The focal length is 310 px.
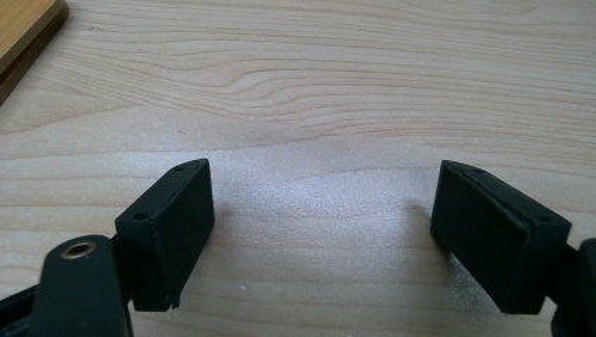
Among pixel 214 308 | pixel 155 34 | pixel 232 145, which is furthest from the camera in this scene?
pixel 155 34

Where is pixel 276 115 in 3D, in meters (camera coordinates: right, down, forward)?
(-0.009, -0.021, 0.124)

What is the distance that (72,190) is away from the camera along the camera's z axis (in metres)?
0.11

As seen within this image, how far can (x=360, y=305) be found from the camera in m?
0.09

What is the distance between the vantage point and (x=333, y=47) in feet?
0.47

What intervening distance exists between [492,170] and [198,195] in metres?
0.10

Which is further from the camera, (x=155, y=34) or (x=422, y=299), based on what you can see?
(x=155, y=34)

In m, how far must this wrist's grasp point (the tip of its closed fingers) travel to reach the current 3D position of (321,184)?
0.003

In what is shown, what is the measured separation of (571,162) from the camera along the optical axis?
0.378 feet

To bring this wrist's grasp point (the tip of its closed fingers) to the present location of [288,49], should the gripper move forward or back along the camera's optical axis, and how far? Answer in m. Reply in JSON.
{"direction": "forward", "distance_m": 0.029}

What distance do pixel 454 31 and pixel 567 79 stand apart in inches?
2.07

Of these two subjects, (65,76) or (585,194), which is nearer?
(585,194)

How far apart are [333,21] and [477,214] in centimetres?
11.7

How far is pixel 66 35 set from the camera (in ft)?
0.48

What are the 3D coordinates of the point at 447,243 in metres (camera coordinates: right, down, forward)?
(0.044, 0.022, 0.090)

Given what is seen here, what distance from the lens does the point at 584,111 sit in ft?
0.41

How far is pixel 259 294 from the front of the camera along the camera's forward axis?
0.304 ft

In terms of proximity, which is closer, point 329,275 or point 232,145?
point 329,275

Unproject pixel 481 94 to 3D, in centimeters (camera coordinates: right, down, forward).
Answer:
(7.9, -3.2, 13.0)

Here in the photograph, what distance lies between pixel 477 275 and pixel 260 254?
0.199 ft

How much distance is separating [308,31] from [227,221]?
99mm

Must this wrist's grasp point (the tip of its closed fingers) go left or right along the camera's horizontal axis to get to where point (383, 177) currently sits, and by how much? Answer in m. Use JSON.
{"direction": "right", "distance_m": 0.022}

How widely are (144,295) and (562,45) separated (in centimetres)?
19.7

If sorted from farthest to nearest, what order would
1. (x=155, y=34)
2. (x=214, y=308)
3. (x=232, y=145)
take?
(x=155, y=34)
(x=232, y=145)
(x=214, y=308)

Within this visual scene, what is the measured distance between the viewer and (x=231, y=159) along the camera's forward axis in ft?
0.38

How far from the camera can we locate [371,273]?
96 mm

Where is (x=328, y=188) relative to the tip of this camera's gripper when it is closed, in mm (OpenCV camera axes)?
(2, 1, -3)
